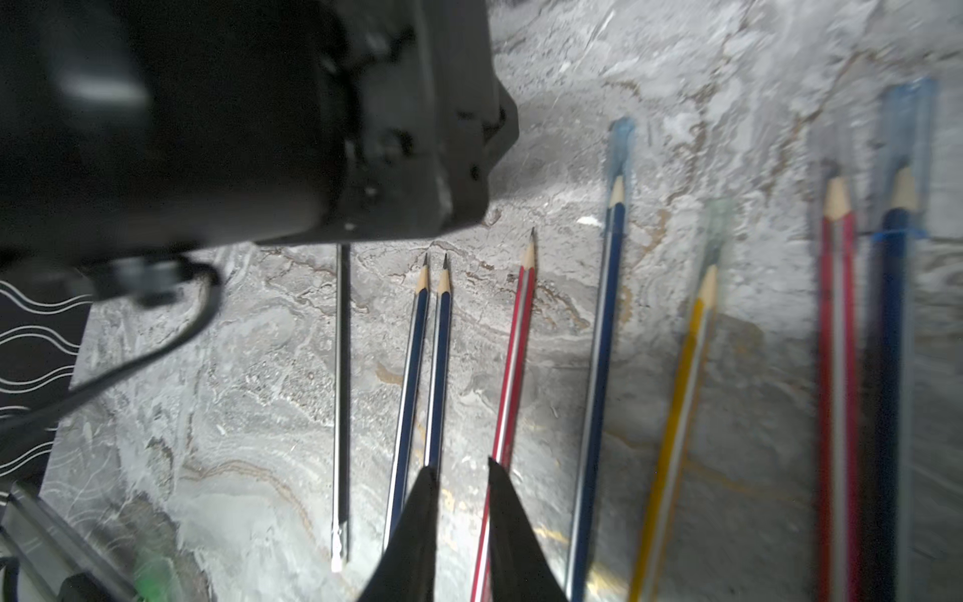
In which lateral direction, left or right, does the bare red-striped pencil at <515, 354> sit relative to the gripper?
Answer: right
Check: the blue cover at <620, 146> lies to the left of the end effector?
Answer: nope
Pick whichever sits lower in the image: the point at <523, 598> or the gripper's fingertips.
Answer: the point at <523, 598>
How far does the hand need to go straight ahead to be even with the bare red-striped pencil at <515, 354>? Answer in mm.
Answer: 59 mm
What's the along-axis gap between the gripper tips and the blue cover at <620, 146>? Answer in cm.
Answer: 9.3 cm
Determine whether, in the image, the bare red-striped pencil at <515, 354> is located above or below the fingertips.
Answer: above
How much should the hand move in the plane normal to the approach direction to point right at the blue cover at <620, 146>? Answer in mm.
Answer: right 65 mm and up 76 mm
